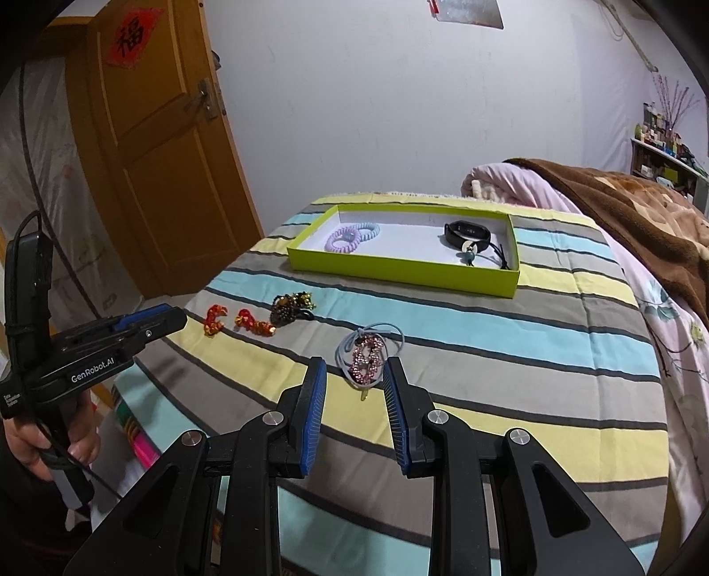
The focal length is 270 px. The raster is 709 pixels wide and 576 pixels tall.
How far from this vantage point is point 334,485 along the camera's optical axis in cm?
14.7

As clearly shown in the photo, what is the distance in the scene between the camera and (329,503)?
137mm

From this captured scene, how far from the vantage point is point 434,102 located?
1.041m

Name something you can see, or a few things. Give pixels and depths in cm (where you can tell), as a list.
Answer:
- pink clip (367, 358): 22.8 cm
- pale blue band (390, 331)
- striped bed (532, 355): 19.4 cm
- black band (468, 233)
- green tray (399, 270): 28.7 cm

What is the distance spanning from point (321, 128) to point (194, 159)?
617mm

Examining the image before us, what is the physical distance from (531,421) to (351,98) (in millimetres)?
1374

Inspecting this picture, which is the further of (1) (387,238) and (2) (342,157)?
(2) (342,157)

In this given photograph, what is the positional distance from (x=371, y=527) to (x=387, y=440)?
64 mm

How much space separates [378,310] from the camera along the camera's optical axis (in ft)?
0.896

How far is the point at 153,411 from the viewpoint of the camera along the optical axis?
20.5 centimetres

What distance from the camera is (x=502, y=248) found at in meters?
0.316

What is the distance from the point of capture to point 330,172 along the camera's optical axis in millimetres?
1286

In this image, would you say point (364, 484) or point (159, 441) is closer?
point (364, 484)

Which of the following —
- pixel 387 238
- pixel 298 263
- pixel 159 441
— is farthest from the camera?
pixel 387 238

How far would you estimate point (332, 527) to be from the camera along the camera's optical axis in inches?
4.86

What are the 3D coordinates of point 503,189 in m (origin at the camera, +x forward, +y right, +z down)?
(0.607, 0.402, -0.287)

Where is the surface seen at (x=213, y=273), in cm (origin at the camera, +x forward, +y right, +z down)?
(128.1, -72.2, -12.3)

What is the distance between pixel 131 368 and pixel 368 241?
373mm
